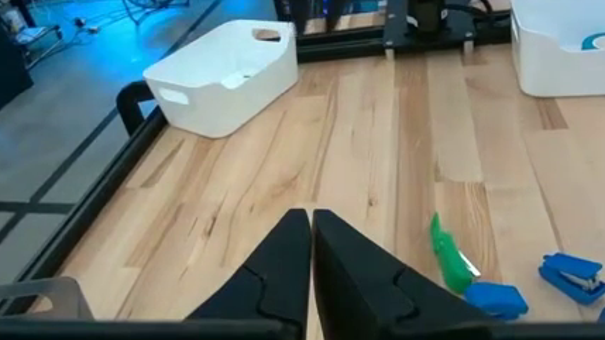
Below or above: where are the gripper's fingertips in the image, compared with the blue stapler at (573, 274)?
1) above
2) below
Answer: 1
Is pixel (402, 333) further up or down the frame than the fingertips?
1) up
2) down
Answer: 2
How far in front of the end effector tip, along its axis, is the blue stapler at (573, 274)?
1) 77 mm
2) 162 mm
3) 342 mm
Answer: 2
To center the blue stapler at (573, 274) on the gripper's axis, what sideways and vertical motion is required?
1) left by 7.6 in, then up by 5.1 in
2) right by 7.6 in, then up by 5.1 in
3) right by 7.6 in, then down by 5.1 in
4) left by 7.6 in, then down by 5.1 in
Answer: 3
